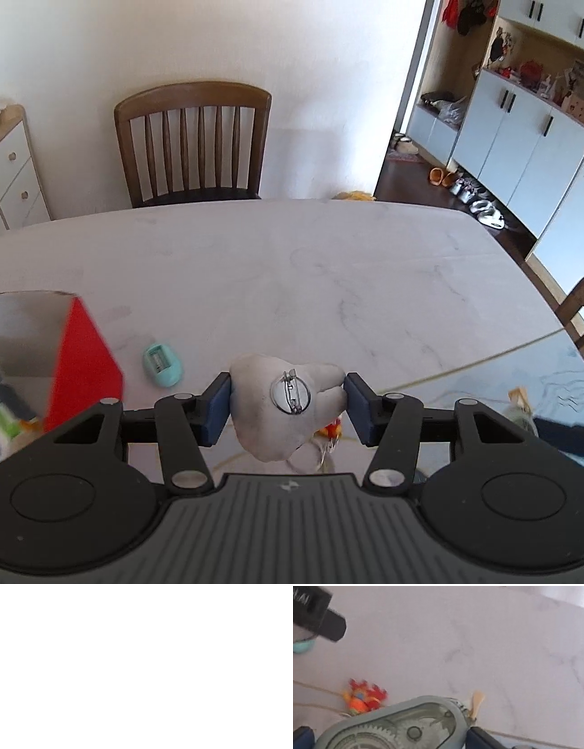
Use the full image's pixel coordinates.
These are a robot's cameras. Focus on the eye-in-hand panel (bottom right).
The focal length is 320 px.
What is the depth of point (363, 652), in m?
0.371
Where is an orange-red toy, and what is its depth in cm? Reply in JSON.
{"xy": [365, 698], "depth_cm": 30.1}
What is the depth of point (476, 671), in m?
0.346
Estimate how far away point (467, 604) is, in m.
0.448
